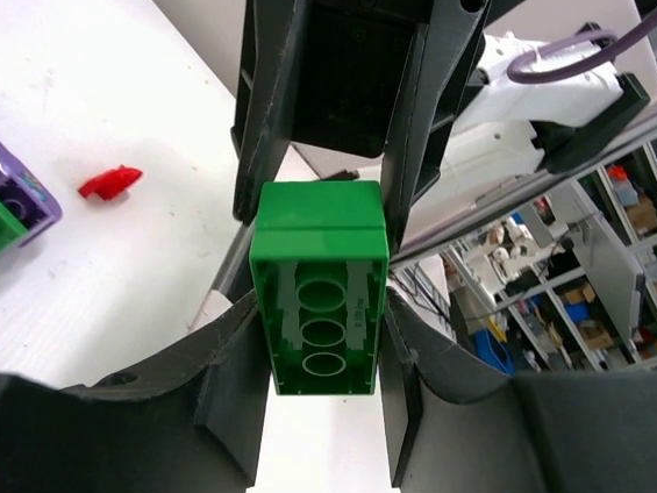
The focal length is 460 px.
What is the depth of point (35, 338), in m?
0.29
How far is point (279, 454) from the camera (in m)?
0.42
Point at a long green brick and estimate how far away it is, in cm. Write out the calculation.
Location: (321, 297)
Opposite edges: (255, 288), (385, 288)
Size in pixels = 385 − 255 = 130 px
Actual size ≈ 3.2 cm
Distance from the camera = focal length × actual size / size in pixels = 460 × 3.2 / 130 = 11.3 cm
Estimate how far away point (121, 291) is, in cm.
36.3
